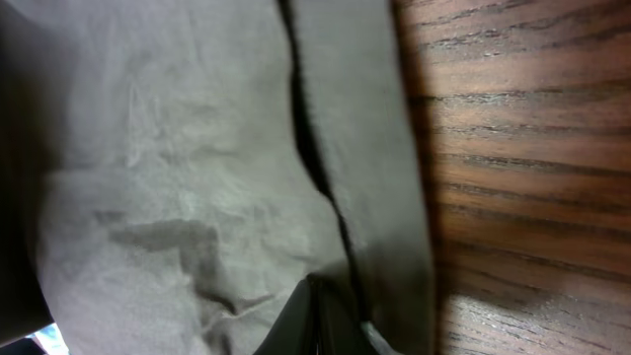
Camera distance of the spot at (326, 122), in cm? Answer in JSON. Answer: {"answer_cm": 9.0}
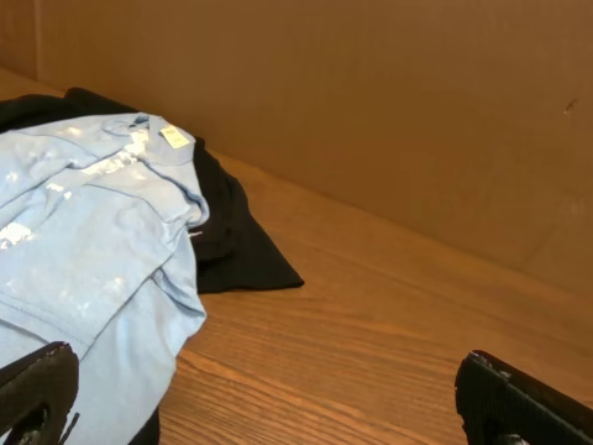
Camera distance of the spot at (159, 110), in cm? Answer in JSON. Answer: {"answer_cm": 59.4}
